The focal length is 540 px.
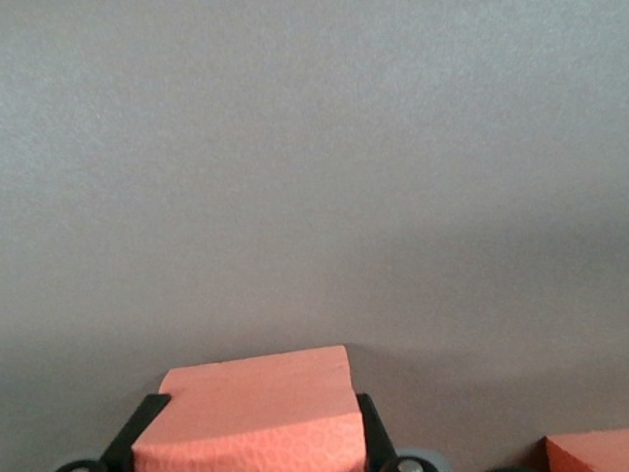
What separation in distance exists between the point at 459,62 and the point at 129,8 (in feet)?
0.37

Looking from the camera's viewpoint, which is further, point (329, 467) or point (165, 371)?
point (165, 371)

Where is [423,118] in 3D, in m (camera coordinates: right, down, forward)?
(0.037, -0.040, 0.183)

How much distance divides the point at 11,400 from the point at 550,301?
7.67 inches

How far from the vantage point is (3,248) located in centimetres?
18.4

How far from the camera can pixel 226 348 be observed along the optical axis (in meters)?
0.19

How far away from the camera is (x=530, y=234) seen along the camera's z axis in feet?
0.61

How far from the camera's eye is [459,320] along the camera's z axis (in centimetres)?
18.9

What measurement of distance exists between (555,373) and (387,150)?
9.8cm

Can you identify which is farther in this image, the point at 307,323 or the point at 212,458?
the point at 307,323

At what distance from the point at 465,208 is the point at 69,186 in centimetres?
13.7

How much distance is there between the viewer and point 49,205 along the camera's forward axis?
183 millimetres

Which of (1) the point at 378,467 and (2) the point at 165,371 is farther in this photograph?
(2) the point at 165,371

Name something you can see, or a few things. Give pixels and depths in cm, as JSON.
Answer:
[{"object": "orange block", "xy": [252, 439], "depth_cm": 11.2}]

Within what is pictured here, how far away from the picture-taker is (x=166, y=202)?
183mm

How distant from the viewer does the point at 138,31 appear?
0.584ft

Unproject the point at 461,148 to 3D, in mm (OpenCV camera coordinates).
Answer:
(50, -30, 184)

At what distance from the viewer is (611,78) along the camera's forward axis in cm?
18.3
